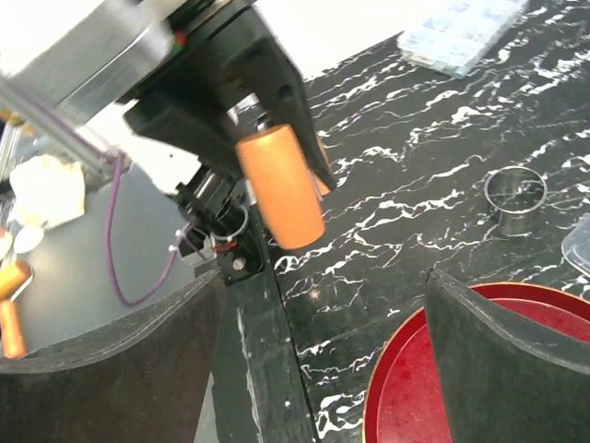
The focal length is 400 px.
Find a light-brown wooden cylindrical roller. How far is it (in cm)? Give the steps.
Position in the image: (277, 173)
Edge pixels: (261, 133), (307, 244)
Apparent span = √((307 - 261)² + (244 - 133)²) = 120 px
True span ≈ 6.0 cm
Depth = focal length · true span / apparent span = 400 · 6.0 / 120 = 20.0 cm
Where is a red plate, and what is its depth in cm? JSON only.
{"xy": [405, 417], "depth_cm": 42.7}
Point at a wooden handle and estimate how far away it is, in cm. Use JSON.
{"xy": [14, 345], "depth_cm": 63.1}
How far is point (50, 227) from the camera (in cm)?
78.7
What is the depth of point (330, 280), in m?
0.543
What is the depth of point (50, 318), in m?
0.669
